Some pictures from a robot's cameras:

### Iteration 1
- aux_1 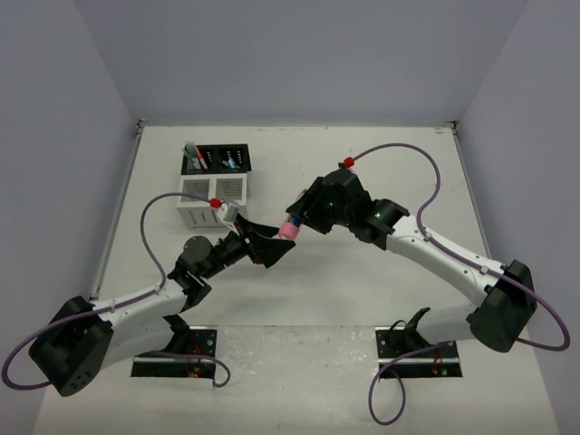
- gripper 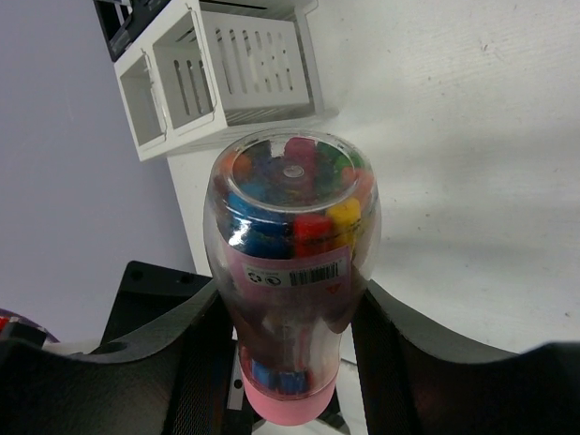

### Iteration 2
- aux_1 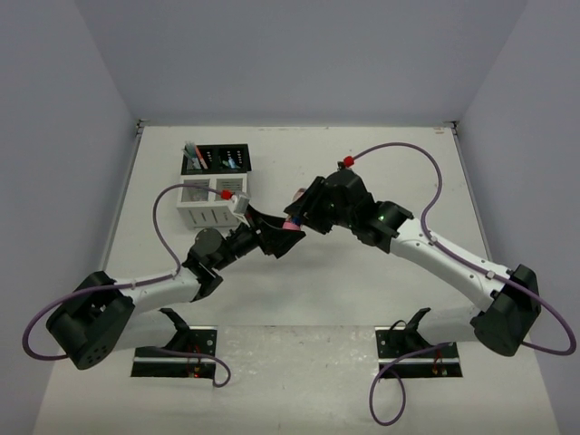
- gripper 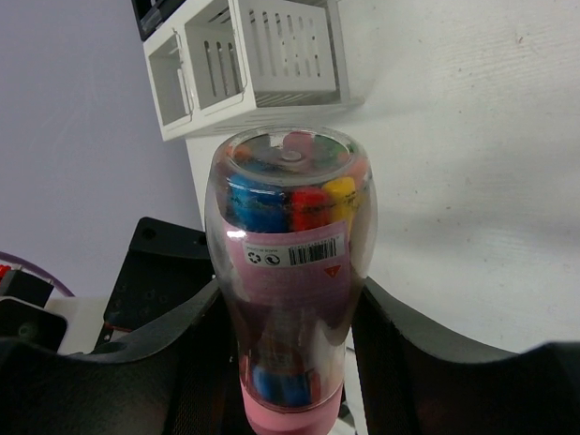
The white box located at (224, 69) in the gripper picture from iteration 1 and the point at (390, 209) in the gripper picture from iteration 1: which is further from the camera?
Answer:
point at (390, 209) in the gripper picture from iteration 1
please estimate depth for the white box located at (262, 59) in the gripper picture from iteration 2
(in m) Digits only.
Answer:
0.287
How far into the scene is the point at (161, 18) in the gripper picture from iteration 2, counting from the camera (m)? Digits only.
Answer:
0.360
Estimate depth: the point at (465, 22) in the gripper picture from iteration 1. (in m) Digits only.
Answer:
0.255
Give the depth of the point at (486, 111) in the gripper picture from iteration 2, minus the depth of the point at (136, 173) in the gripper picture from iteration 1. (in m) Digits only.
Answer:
-0.400
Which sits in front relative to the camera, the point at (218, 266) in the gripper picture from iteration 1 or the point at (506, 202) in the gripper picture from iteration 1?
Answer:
point at (218, 266) in the gripper picture from iteration 1
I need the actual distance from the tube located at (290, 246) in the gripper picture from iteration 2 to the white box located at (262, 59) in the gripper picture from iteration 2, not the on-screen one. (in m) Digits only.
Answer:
0.236
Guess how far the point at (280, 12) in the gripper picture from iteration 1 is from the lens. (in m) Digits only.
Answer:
0.331
